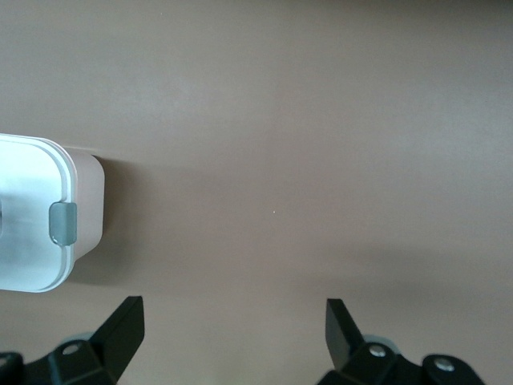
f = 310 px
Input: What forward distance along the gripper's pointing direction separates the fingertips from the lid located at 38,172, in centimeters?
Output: 30.0 centimeters.
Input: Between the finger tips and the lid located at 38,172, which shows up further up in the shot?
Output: The lid located at 38,172.
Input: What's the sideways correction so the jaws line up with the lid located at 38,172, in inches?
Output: Left by 12.2 inches.
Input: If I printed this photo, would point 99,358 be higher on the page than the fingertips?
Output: No.
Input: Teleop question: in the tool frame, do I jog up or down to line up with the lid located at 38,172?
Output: Up.
